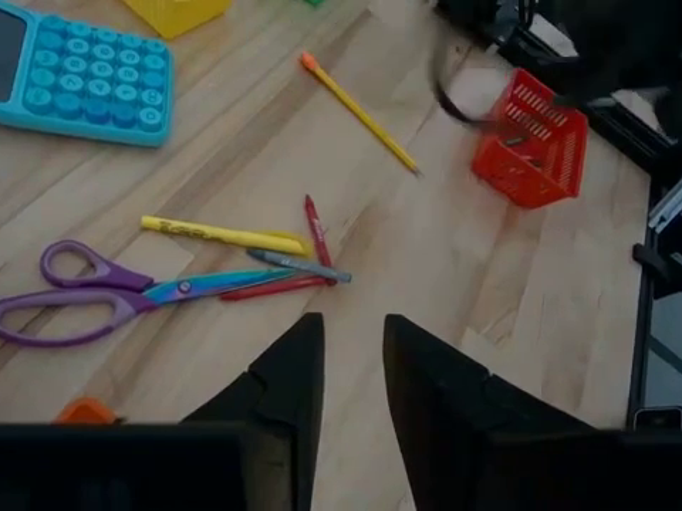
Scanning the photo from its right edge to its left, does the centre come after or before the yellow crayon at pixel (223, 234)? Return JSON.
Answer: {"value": "before"}
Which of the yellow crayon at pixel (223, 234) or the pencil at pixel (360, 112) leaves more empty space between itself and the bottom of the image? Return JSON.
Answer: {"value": "the pencil"}
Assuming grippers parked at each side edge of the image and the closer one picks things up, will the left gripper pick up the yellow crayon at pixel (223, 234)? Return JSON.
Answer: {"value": "yes"}
